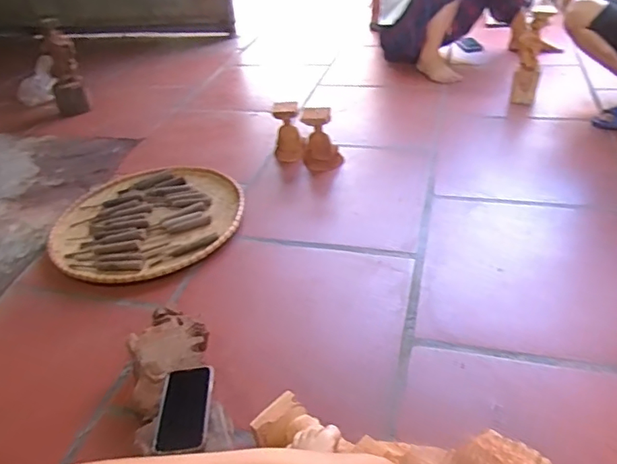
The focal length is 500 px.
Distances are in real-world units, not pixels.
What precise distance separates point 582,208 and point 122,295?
1.09 metres

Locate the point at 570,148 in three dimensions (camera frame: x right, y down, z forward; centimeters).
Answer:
(76.6, -24.5, 147.1)

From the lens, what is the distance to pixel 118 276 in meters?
1.15

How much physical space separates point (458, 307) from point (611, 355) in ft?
0.91

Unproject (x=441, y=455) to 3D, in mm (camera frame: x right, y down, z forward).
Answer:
(183, 307, 690)

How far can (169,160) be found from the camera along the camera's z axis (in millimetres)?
1678

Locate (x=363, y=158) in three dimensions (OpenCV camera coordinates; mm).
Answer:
(170, -229, 1557)

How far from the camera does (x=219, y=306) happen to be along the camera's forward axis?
109.8 cm

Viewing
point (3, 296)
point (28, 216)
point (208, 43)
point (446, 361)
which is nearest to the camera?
point (446, 361)

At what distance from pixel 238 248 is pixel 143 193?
0.41m

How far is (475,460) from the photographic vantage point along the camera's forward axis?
0.62 meters

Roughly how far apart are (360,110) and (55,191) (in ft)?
3.48

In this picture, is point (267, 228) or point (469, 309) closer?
point (469, 309)

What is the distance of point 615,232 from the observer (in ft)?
3.69

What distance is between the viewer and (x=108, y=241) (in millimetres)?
1290

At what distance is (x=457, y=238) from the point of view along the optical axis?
46.80 inches

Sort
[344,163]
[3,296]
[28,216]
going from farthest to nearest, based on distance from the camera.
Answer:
[344,163] > [28,216] > [3,296]

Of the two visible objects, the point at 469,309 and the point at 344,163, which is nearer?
the point at 469,309

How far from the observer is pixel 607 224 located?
114.8 cm

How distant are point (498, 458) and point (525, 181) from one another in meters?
0.92

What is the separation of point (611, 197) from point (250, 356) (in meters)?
0.95

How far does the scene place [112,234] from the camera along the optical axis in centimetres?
130.6

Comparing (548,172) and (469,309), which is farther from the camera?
(548,172)
